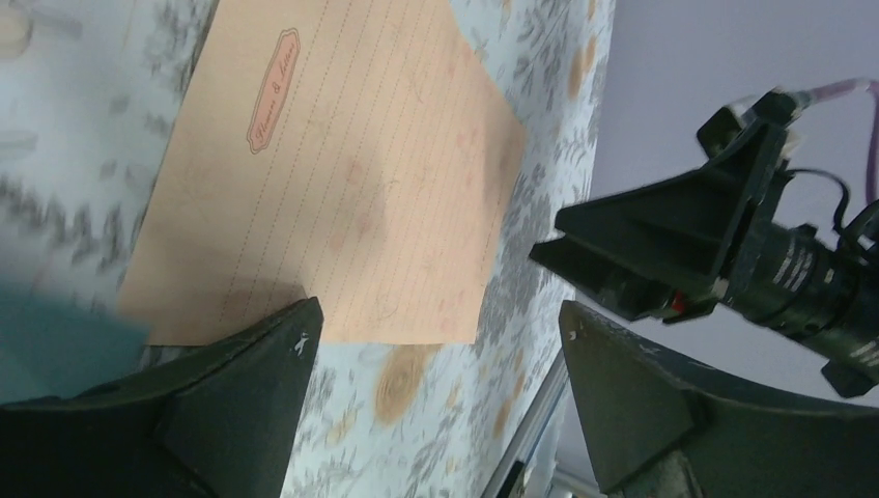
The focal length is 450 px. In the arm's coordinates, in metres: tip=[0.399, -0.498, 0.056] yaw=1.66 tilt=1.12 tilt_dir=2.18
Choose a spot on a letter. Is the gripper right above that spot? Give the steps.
Letter: at (343, 176)
Going straight down, the gripper lands at: (344, 283)
Gap right in the image: about 0.004 m
Gap up in the image: about 0.040 m
Image right, in the arm's axes = (cos(yaw), sin(yaw)) = (cos(1.66), sin(1.66)) = (-0.089, 0.996)
Image up, in the arm's axes = (-sin(yaw), cos(yaw)) = (-0.996, -0.089)
Move = gap right * image right + gap up * image up = 0.004 * (-0.089, 0.996) + 0.040 * (-0.996, -0.089) = (-0.040, 0.000) m
Goal = tip + move = (0.399, -0.498) + (-0.040, 0.000) = (0.359, -0.498) m
Distance to move = sqrt((-0.040)^2 + 0.000^2) = 0.040 m
Lined up (within 0.02 m)? 0.040 >= 0.02, so no
